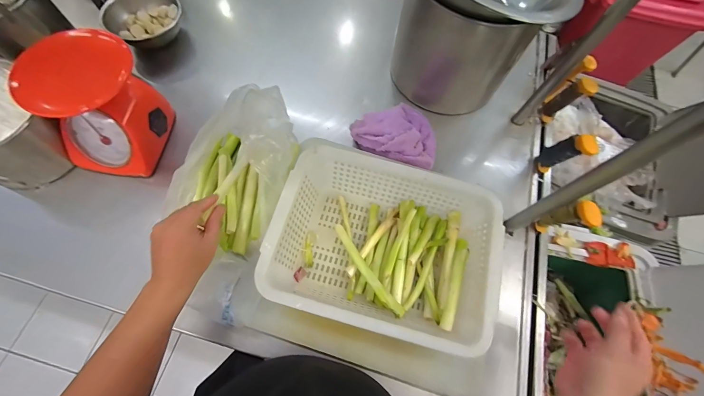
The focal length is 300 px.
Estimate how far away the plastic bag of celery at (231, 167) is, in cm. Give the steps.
Opposite edges: (276, 86), (241, 255)
True size ≈ 26.4 cm
Apparent size = √((276 - 241)² + (255 - 86)²) = 173 px
Depth = focal length × true size / apparent size = 300 × 26.4 / 173 = 45.8 cm
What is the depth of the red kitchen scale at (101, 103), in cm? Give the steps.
Opposite edges: (33, 44), (153, 173)
True size ≈ 30.0 cm
Apparent size = √((153 - 33)² + (173 - 44)²) = 176 px
Depth = focal length × true size / apparent size = 300 × 30.0 / 176 = 51.1 cm
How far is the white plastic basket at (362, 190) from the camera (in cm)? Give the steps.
Opposite edges: (271, 218), (500, 284)
True size ≈ 36.1 cm
Apparent size = √((500 - 271)² + (284 - 218)²) = 238 px
Depth = focal length × true size / apparent size = 300 × 36.1 / 238 = 45.5 cm
